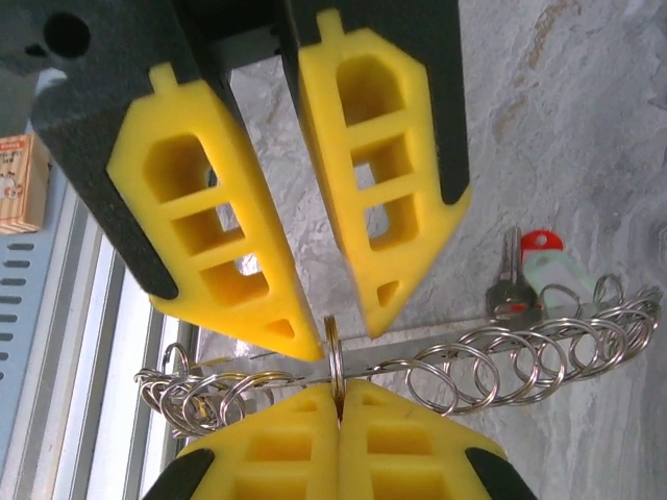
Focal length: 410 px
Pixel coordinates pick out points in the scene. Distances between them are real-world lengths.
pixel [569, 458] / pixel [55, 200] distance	323 millimetres
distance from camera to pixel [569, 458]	191 millimetres
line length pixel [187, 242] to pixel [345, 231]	28 millimetres
